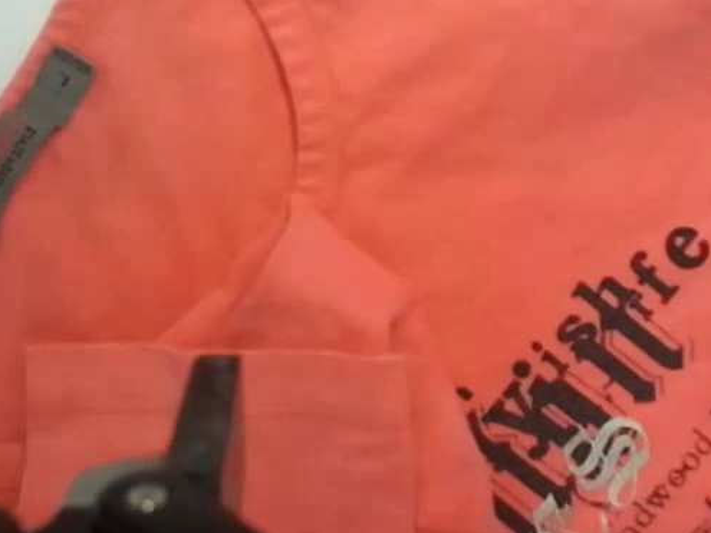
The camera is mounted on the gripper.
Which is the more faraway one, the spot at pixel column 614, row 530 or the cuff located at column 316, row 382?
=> The spot at pixel column 614, row 530.
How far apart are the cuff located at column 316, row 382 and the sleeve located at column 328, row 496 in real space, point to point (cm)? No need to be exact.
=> About 3cm.
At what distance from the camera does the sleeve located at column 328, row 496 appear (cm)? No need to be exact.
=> About 28cm.
